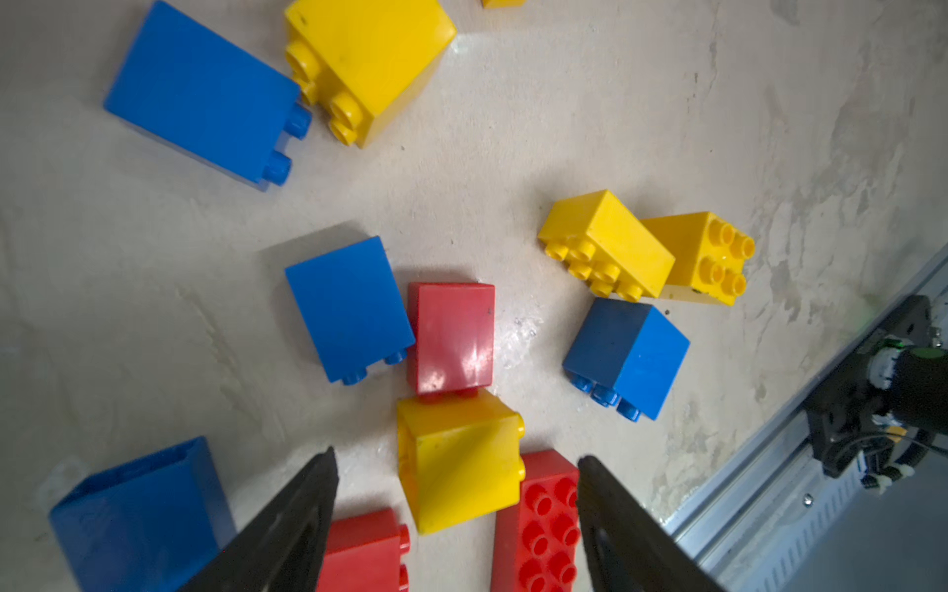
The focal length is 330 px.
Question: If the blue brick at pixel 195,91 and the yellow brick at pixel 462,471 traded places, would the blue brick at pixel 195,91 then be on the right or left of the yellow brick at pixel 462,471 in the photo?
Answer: Right.

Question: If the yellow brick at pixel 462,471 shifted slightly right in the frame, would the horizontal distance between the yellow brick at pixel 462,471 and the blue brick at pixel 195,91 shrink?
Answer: No.

